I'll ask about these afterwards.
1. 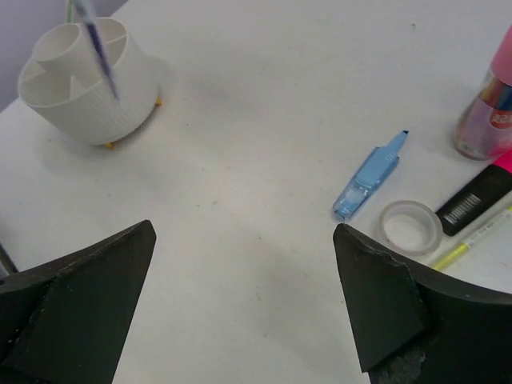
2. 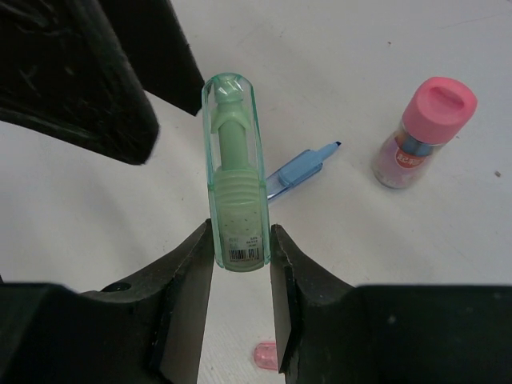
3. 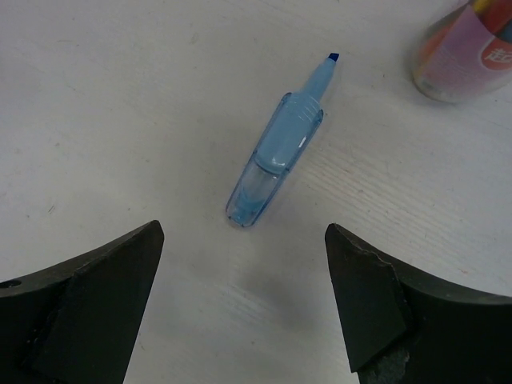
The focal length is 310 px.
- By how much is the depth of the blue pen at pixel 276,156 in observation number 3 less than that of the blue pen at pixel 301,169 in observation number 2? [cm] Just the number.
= 15.1
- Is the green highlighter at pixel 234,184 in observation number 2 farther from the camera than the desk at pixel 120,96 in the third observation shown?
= No.
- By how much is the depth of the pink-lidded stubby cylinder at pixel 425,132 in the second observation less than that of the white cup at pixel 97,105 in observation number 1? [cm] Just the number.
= 11.7
